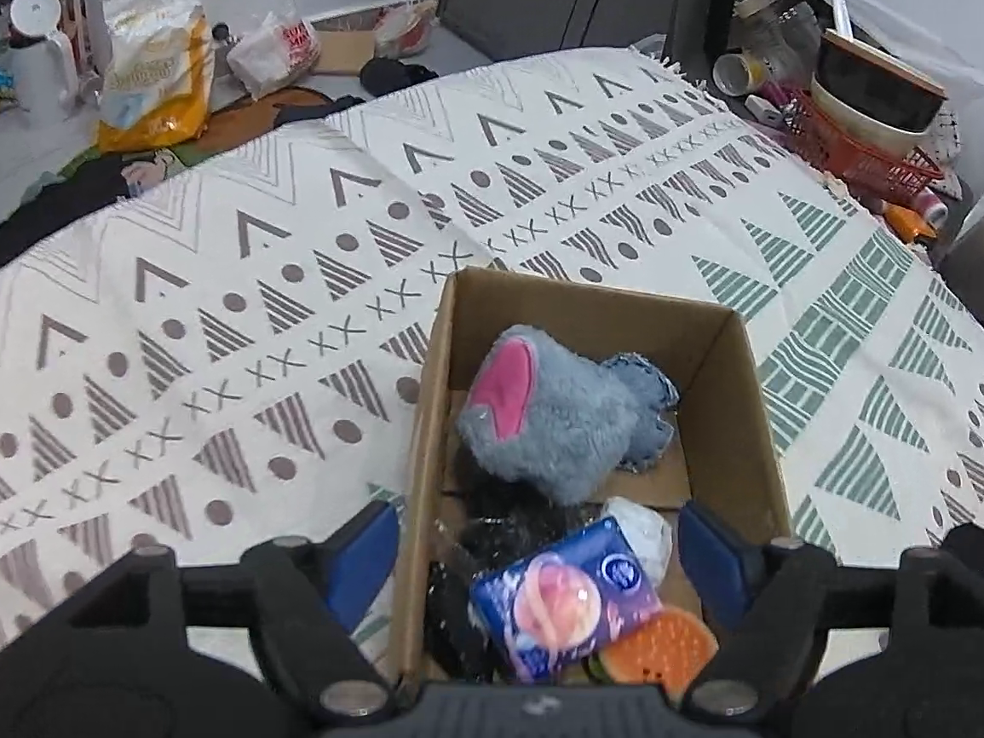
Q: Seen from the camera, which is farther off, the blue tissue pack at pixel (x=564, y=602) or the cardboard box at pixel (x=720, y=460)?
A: the cardboard box
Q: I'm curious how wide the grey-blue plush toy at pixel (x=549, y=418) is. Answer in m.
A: 0.063 m
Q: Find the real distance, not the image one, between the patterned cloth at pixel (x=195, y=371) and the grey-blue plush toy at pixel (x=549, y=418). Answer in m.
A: 0.217 m
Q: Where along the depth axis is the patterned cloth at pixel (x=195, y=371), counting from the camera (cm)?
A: 33.5 cm
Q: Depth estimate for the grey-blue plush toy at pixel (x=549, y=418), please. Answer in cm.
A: 27.3 cm
